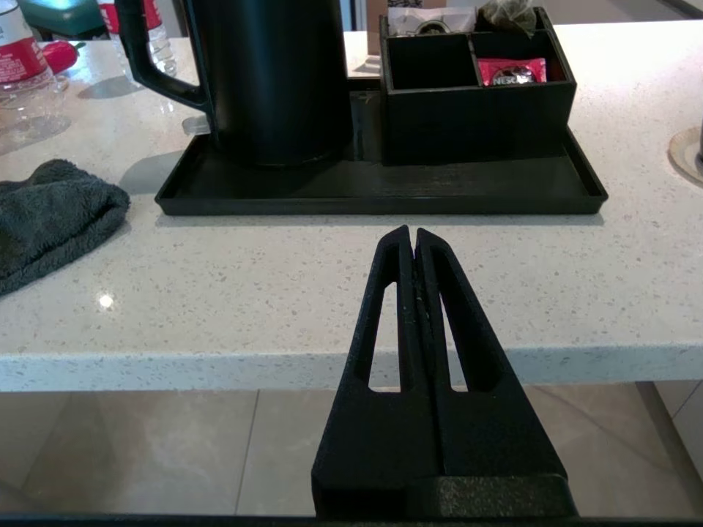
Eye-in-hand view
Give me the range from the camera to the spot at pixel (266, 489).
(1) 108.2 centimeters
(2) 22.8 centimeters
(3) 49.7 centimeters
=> (1)
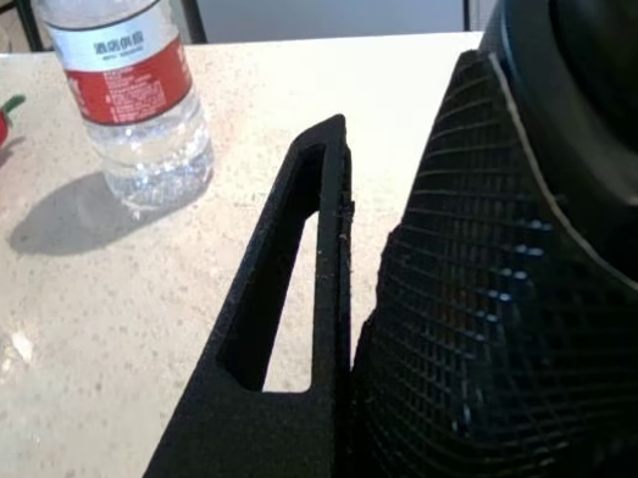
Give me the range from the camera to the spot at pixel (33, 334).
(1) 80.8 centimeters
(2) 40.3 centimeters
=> (2)
